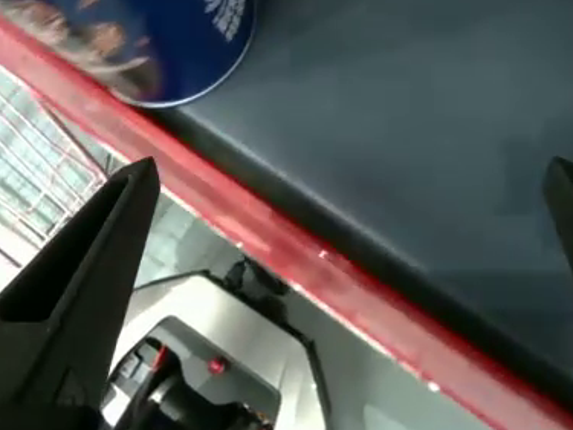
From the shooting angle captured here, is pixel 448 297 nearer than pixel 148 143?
Yes

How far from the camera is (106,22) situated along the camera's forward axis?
13.0 cm

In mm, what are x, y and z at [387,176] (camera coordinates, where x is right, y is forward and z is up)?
(33, 163, 12)

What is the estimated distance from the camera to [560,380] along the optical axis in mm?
146

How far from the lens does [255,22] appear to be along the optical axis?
18.0cm

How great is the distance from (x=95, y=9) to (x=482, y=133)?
0.389 ft

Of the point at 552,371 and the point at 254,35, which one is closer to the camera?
the point at 552,371

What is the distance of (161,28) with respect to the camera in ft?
0.464

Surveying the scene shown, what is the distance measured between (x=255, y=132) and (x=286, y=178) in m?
0.020

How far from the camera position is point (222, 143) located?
17.8 centimetres

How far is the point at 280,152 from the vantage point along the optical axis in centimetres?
17.2

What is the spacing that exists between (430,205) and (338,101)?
4.7 cm

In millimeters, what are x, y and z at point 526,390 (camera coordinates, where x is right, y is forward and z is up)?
(71, 148, -52)

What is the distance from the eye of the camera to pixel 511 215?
0.154 meters

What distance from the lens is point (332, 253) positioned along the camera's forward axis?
168 mm

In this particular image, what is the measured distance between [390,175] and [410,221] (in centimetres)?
1.6

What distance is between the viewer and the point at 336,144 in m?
0.168

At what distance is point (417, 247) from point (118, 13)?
109 mm

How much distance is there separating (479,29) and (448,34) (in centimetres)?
1.0

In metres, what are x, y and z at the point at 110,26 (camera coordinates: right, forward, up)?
(-0.046, 0.132, 0.049)

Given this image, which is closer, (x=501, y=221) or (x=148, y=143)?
(x=501, y=221)
